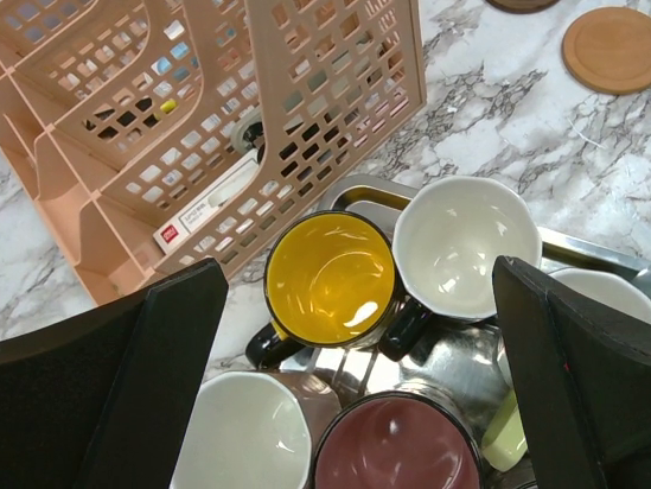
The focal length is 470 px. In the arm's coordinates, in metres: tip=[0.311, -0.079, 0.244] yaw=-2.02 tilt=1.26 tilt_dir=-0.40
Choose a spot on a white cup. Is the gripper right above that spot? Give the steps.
White cup: at (255, 429)
Going straight down, the gripper lands at: (401, 326)
Gap right in the image ~ -0.106 m
Gap up in the image ~ -0.058 m
Image right, in the arm's axes = (cos(yaw), sin(yaw)) = (cos(-2.02), sin(-2.02)) = (-0.434, -0.901)
Image up, in the arm's axes = (-sin(yaw), cos(yaw)) = (0.901, -0.434)
Move = gap right * image right + gap up * image up = -0.106 * (-0.434, -0.901) + (-0.058) * (0.901, -0.434) = (-0.006, 0.121) m
Target = tip + move = (0.311, -0.079) + (-0.006, 0.121) = (0.305, 0.042) m
Distance to move = sqrt((-0.006)**2 + 0.121**2) = 0.121 m
Lined up (within 0.02 m)? 0.121 >= 0.02, so no
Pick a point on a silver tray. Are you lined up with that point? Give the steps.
Silver tray: at (453, 359)
Going straight down, the gripper lands at: (401, 326)
Gap right in the image ~ 0.029 m
Gap up in the image ~ -0.012 m
Image right, in the arm's axes = (cos(yaw), sin(yaw)) = (cos(-2.02), sin(-2.02)) = (-0.434, -0.901)
Image up, in the arm's axes = (-sin(yaw), cos(yaw)) = (0.901, -0.434)
Move = gap right * image right + gap up * image up = 0.029 * (-0.434, -0.901) + (-0.012) * (0.901, -0.434) = (-0.023, -0.021) m
Target = tip + move = (0.311, -0.079) + (-0.023, -0.021) = (0.288, -0.100) m
Distance to move = sqrt((-0.023)**2 + (-0.021)**2) = 0.031 m
Lined up (within 0.02 m)? 0.031 >= 0.02, so no
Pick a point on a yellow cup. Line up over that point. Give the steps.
Yellow cup: at (332, 280)
Going straight down, the gripper lands at: (401, 326)
Gap right in the image ~ -0.061 m
Gap up in the image ~ 0.048 m
Image right, in the arm's axes = (cos(yaw), sin(yaw)) = (cos(-2.02), sin(-2.02)) = (-0.434, -0.901)
Image up, in the arm's axes = (-sin(yaw), cos(yaw)) = (0.901, -0.434)
Move = gap right * image right + gap up * image up = -0.061 * (-0.434, -0.901) + 0.048 * (0.901, -0.434) = (0.070, 0.034) m
Target = tip + move = (0.311, -0.079) + (0.070, 0.034) = (0.381, -0.045) m
Distance to move = sqrt(0.070**2 + 0.034**2) = 0.078 m
Already lined up (within 0.02 m)? 0.078 >= 0.02, so no
